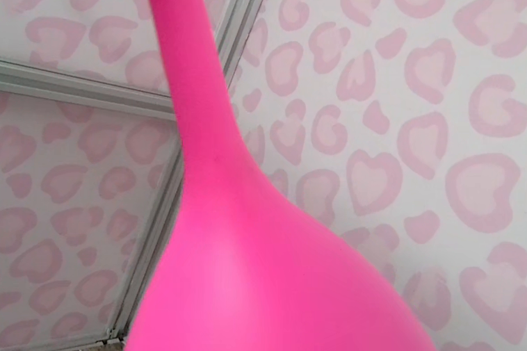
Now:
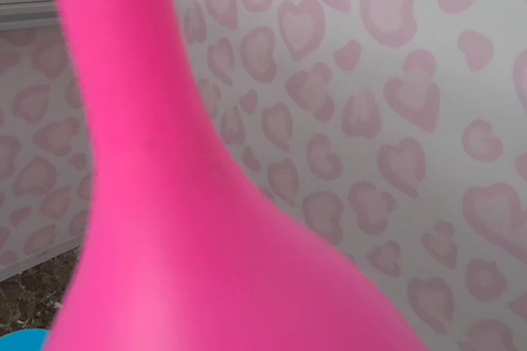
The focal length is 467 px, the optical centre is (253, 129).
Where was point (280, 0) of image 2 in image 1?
[354, 148]
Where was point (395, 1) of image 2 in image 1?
[490, 182]
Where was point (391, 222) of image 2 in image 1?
out of view
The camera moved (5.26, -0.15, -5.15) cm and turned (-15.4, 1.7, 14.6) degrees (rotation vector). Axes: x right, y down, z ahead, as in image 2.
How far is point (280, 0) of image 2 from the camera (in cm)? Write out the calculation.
In image 1: (354, 148)
Lens distortion: small, but non-square pixels can throw off triangulation
Depth by eye ≈ 59.5 cm
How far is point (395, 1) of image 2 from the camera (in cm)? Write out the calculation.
In image 1: (490, 182)
Lens distortion: small, but non-square pixels can throw off triangulation
Depth by eye ≈ 49.5 cm
